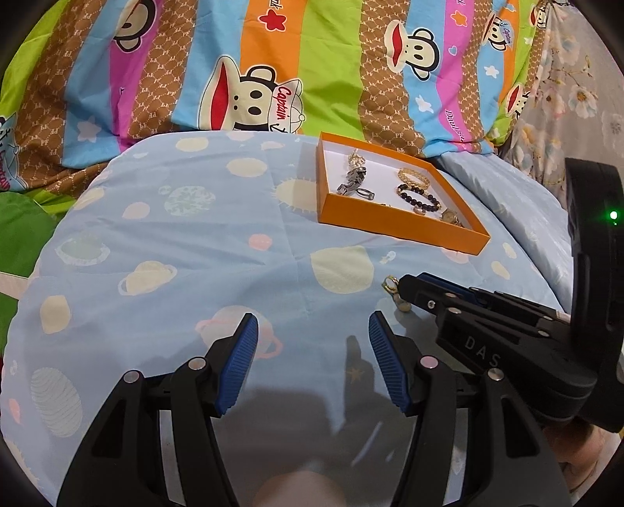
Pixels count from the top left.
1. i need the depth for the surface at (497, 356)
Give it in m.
0.062m
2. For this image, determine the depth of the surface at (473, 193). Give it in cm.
42.2cm
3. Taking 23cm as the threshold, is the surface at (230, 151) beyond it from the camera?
yes
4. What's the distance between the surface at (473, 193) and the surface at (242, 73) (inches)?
20.8in
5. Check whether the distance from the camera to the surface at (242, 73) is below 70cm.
yes
